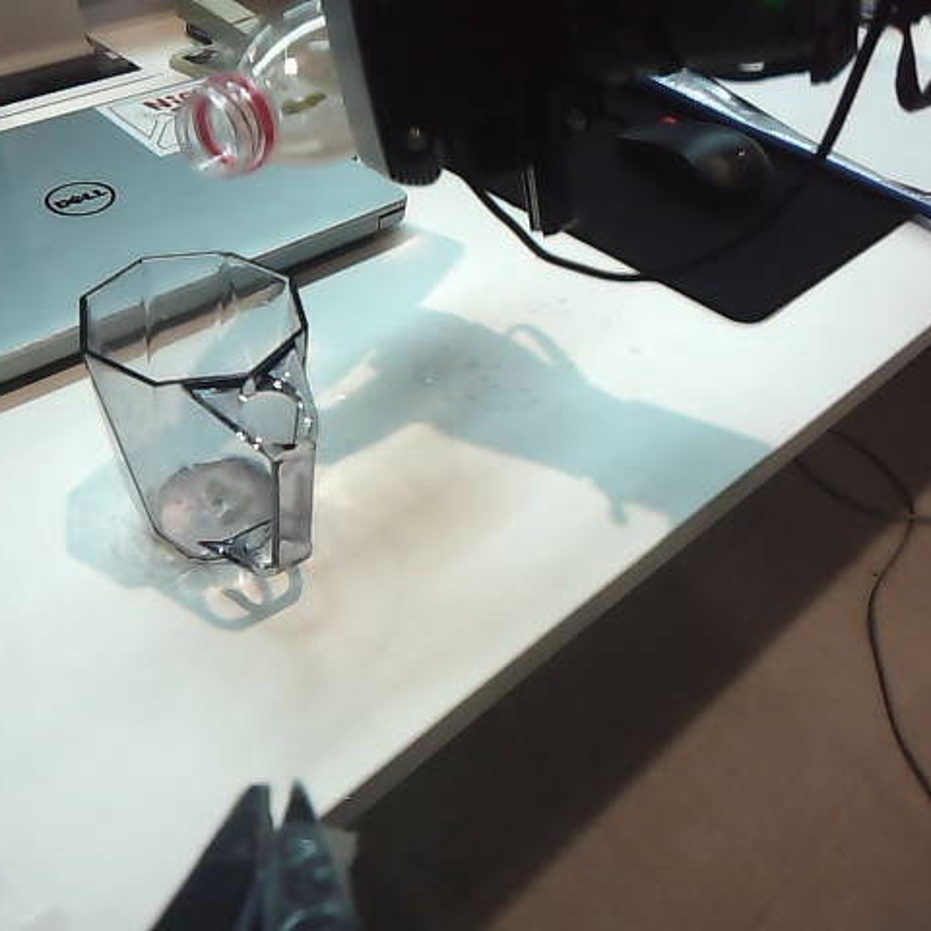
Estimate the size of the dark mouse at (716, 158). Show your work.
Actual span ≈ 9.9 cm
Opposite edges: (630, 130), (771, 177)
Span in pixels = √((771 − 630)² + (177 − 130)²) = 149 px
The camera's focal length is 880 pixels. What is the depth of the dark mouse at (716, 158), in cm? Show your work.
Distance from the camera = focal length × actual span ÷ span in pixels = 880 × 9.9 ÷ 149 = 58.5 cm
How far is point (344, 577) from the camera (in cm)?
35.5
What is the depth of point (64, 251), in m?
0.478
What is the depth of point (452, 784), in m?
1.071
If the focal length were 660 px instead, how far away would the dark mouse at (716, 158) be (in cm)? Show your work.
Distance from the camera = focal length × actual span ÷ span in pixels = 660 × 9.9 ÷ 149 = 43.9 cm
